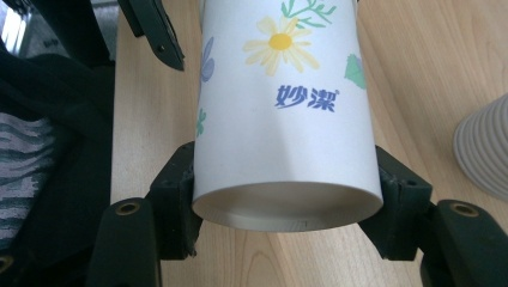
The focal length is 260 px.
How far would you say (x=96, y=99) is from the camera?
278 mm

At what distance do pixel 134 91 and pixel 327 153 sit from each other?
20.3cm

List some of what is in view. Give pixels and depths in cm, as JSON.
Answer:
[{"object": "paper cup", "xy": [288, 138], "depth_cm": 6.1}]

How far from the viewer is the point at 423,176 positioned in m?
0.19

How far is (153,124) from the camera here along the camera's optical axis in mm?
208

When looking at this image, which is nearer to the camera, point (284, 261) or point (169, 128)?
point (284, 261)

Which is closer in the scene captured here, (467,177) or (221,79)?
(221,79)

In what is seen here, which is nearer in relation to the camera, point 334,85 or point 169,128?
point 334,85

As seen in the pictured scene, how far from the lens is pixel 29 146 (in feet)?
0.80

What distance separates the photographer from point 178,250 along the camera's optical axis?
0.236 feet

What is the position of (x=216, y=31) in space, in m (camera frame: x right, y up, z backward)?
(-0.011, 0.033, -0.078)

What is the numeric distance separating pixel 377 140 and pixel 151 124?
0.18 meters

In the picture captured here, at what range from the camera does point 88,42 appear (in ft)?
1.44

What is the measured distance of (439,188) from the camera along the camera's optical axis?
7.32 inches

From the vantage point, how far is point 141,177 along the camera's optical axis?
0.19 m

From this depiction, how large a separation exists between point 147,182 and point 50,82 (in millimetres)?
184

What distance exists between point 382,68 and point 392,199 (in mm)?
187

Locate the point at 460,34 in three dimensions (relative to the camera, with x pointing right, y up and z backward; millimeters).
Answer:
(190, 100, -237)
